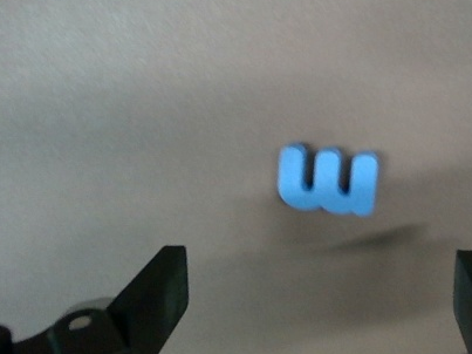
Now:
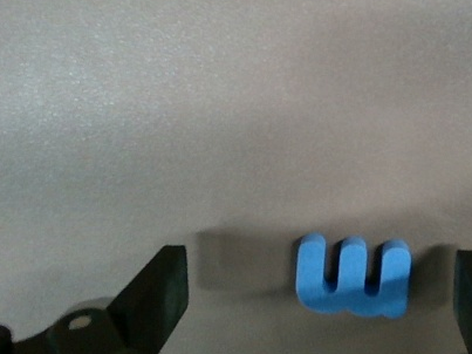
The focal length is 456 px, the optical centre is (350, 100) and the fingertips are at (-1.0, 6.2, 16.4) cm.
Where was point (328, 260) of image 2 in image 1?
[306, 163]
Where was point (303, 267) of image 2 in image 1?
[285, 169]
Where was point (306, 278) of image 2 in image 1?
[287, 178]
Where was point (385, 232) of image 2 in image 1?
[358, 143]
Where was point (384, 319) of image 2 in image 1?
[355, 217]
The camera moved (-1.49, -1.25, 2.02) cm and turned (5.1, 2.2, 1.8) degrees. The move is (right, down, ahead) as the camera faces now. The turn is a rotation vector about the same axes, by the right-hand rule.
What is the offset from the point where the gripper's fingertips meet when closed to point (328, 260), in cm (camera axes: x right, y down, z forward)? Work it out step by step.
In image 1: (306, 163)
Lens distortion: small
Corrected for the turn = (306, 163) rotated by (-5.1, -2.2, -1.8) degrees = (290, 207)
Parallax in y = 207 − 260 = -53 px
Pixels from centre = 207 − 100 = 107 px
Depth = (focal length × move down − pixels from centre × move ahead) / parallax = (456 × (-1.25) − 107 × 2.02) / (-53) = (-570 − 216.14) / (-53) = -786.14 / (-53) = 14.8 cm
Right of the camera = (x − centre x) × depth / focal length = (328 − 350) × 14.8 / 456 = -0.7 cm
Down from the camera = (y − centre y) × depth / focal length = (260 − 100) × 14.8 / 456 = 5.2 cm
Offset = (right, down, depth) − fingertips = (-0.7, 5.2, 14.8) − (-1.0, 6.2, 16.4) = (0.3, -1.0, -1.6) cm
Between the fingers? maybe
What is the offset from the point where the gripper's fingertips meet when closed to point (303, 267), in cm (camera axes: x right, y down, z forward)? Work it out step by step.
In image 1: (285, 169)
Lens distortion: small
Corrected for the turn = (285, 169) rotated by (-5.1, -2.2, -1.8) degrees = (269, 214)
Parallax in y = 214 − 267 = -53 px
Pixels from centre = 214 − 100 = 114 px
Depth = (focal length × move down − pixels from centre × move ahead) / parallax = (456 × (-1.25) − 114 × 2.02) / (-53) = (-570 − 230.28) / (-53) = -800.28 / (-53) = 15.1 cm
Right of the camera = (x − centre x) × depth / focal length = (303 − 350) × 15.1 / 456 = -1.6 cm
Down from the camera = (y − centre y) × depth / focal length = (267 − 100) × 15.1 / 456 = 5.5 cm
Offset = (right, down, depth) − fingertips = (-1.6, 5.5, 15.1) − (-1.0, 6.2, 16.4) = (-0.6, -0.7, -1.3) cm
Between the fingers? yes
